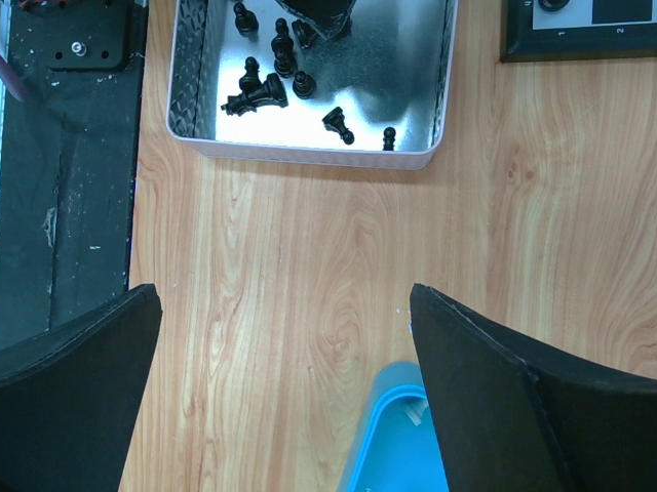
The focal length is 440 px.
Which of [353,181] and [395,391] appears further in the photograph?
[353,181]

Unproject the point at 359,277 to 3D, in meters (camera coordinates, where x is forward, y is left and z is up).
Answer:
(0.311, -0.021, -0.022)

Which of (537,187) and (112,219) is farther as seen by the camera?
(112,219)

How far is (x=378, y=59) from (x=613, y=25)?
5.48 inches

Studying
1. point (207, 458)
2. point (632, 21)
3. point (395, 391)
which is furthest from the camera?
point (207, 458)

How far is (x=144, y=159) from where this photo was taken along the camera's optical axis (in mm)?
326

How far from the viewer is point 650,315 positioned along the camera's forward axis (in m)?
0.294

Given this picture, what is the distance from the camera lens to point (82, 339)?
0.090m

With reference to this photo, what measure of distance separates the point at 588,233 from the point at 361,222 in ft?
0.471

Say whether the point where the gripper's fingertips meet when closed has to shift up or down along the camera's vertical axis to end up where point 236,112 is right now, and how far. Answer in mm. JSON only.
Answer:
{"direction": "up", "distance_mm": 113}

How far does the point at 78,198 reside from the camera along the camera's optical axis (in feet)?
1.078

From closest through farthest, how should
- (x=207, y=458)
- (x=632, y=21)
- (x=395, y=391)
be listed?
(x=395, y=391) < (x=632, y=21) < (x=207, y=458)

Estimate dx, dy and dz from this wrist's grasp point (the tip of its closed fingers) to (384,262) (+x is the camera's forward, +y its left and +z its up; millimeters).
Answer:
(161, -59, 6)

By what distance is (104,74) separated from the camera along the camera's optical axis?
1.071 feet

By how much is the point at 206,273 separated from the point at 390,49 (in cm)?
20.5

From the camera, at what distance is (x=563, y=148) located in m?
0.298

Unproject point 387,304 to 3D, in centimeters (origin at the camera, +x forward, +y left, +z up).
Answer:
(30.9, -4.0, -4.1)

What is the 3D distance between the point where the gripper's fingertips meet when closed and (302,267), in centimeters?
16.6

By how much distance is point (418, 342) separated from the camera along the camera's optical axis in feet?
0.466

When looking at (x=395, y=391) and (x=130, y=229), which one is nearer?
(x=395, y=391)

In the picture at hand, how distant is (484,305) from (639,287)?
3.65 inches

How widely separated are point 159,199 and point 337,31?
17.5 cm

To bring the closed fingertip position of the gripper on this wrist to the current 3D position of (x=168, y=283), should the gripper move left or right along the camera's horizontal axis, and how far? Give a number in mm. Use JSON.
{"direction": "left", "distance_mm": 100}

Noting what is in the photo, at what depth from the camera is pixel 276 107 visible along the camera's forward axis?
313 millimetres

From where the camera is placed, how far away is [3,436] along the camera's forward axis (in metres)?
0.063

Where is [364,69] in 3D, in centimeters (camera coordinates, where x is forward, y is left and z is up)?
(30.7, -2.5, 12.3)

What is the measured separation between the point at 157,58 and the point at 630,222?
347 mm
